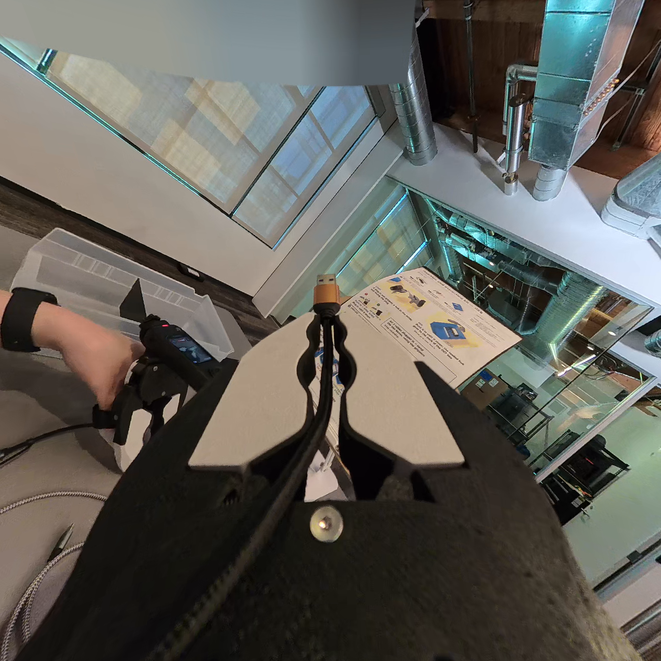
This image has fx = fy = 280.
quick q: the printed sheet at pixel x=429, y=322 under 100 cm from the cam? Yes
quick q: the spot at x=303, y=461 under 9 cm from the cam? Yes
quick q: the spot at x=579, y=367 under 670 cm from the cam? Yes
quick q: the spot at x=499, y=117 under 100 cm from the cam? No
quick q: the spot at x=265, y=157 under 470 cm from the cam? Yes
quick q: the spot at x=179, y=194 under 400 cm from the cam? Yes
